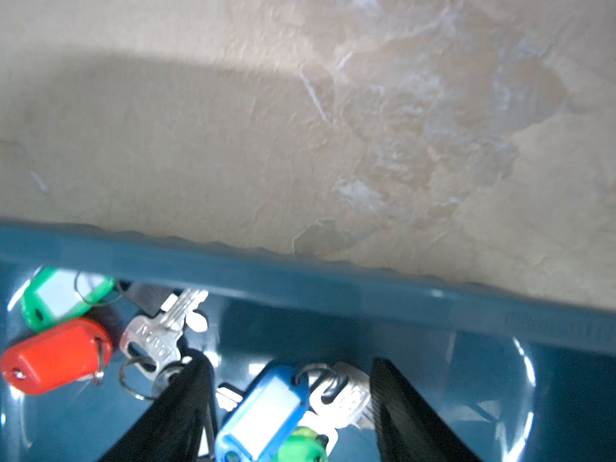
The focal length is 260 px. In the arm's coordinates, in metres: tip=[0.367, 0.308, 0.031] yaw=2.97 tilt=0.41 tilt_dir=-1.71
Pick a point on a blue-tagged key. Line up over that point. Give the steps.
Blue-tagged key: at (265, 412)
Where the gripper would land: (292, 357)
Offset right in the image ~ -0.011 m
Offset up in the image ~ -0.017 m
Image right, in the arm's axes = (cos(yaw), sin(yaw)) = (cos(2.97), sin(2.97)) = (-0.985, 0.171)
Image up, in the arm's axes = (-sin(yaw), cos(yaw)) = (-0.171, -0.985)
Move = offset right * image right + offset up * image up = -0.011 * (-0.985, 0.171) + (-0.017) * (-0.171, -0.985) = (0.014, 0.015) m
Goal = tip + move = (0.367, 0.308) + (0.014, 0.015) = (0.381, 0.323) m
Distance to move = sqrt(0.014**2 + 0.015**2) = 0.021 m
Already lined up (within 0.02 m)? 0.021 >= 0.02, so no
